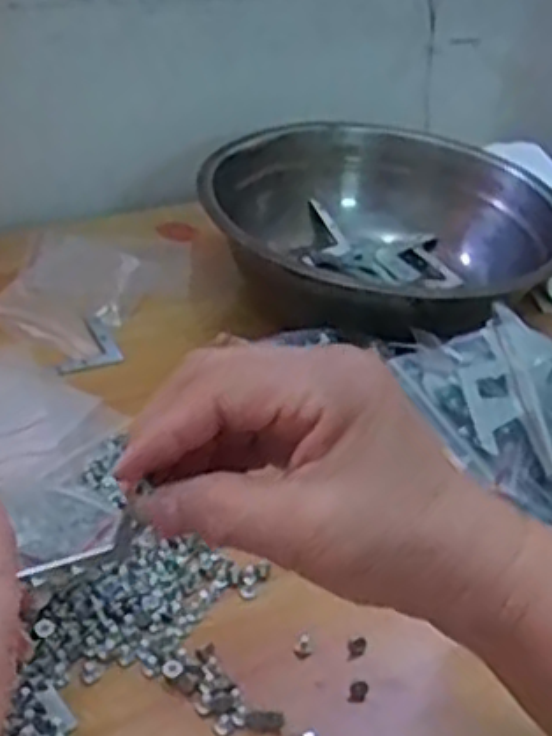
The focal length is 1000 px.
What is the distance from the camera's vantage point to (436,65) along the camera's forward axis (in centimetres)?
76.3

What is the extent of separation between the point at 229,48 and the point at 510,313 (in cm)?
31.1

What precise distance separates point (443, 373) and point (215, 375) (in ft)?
0.645

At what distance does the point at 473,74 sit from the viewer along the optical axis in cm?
79.0

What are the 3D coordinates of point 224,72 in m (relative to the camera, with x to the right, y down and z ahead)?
(-0.036, -0.203, 0.697)

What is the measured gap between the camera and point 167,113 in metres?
0.685

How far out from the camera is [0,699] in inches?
9.95

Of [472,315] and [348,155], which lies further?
[348,155]

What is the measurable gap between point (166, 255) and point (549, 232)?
24.7 cm

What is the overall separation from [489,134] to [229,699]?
1.878 ft

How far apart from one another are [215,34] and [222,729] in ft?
1.587

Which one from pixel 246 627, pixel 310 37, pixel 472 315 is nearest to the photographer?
pixel 246 627

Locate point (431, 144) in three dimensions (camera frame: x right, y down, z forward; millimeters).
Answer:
(102, -146, 664)

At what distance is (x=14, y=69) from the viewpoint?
24.19 inches

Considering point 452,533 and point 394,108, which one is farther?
point 394,108

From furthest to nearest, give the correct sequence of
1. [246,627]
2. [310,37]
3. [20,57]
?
1. [310,37]
2. [20,57]
3. [246,627]

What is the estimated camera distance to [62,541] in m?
0.399

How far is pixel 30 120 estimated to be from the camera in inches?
24.90

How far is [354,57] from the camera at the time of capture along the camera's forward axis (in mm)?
729

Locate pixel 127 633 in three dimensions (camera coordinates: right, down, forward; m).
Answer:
(-0.057, 0.102, 0.381)

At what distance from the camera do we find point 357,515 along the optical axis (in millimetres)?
281

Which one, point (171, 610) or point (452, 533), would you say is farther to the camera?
point (171, 610)

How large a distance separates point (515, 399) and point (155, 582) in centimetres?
17.6
